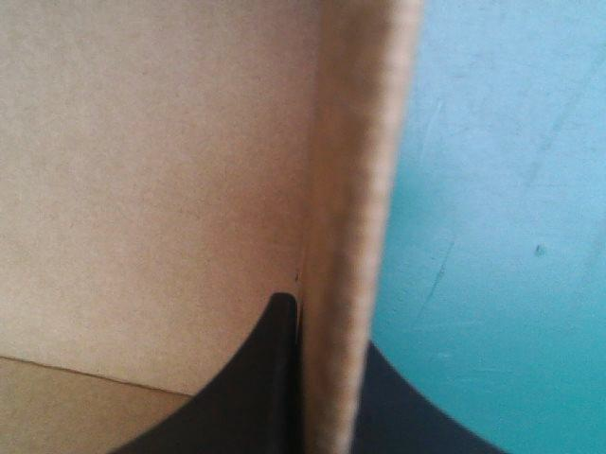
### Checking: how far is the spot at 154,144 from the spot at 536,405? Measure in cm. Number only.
18.4

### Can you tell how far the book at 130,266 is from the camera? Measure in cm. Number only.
not visible

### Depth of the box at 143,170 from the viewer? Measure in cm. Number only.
17.7

